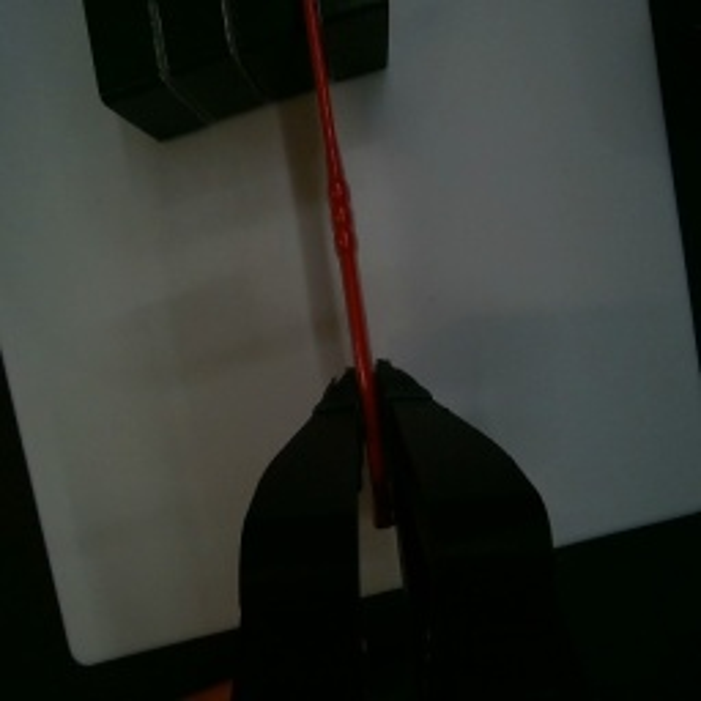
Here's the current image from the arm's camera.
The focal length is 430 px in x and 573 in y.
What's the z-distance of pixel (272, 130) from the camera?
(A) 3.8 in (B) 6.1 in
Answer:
(B) 6.1 in
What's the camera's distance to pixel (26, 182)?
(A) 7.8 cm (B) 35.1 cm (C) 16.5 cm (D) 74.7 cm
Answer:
(C) 16.5 cm
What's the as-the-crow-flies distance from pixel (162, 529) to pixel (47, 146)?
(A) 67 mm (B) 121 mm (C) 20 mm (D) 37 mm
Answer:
(B) 121 mm
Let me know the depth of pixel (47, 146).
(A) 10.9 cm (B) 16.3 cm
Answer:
(B) 16.3 cm
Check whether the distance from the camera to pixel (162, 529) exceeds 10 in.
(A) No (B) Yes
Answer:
(A) No
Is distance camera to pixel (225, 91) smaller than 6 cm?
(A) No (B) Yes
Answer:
(A) No
